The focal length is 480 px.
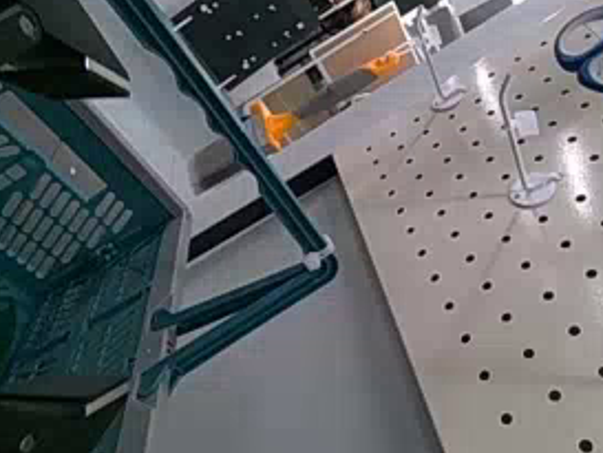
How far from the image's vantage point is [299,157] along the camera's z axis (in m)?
0.58

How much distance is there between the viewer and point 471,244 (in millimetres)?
343

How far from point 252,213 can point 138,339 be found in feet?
0.95

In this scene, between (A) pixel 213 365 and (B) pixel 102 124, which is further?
(A) pixel 213 365

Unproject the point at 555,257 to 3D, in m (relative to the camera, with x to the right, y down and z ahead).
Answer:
(0.166, 0.020, 0.297)

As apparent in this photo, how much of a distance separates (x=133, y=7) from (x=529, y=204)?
283 mm

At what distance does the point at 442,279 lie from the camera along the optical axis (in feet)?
1.11

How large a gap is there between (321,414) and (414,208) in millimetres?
183

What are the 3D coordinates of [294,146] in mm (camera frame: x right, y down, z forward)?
(-7, -100, 606)

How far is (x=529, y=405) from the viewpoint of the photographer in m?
0.25

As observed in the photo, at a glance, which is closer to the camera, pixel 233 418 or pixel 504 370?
pixel 504 370

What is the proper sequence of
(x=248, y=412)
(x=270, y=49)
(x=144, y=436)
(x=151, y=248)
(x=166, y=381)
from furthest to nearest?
1. (x=270, y=49)
2. (x=248, y=412)
3. (x=151, y=248)
4. (x=166, y=381)
5. (x=144, y=436)

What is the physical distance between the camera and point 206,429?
416 millimetres

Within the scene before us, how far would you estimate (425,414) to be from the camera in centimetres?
31.3

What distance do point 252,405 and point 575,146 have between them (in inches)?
13.14

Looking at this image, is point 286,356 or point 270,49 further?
point 270,49

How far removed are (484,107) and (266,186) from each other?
0.31 meters

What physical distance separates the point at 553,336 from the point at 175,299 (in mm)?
232

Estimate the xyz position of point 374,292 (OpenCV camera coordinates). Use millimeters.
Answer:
(64, 58, 411)

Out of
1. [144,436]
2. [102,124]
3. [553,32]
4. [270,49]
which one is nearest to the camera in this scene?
[144,436]

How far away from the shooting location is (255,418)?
0.40m

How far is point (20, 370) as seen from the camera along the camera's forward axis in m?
0.35

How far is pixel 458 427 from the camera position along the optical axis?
26.2cm
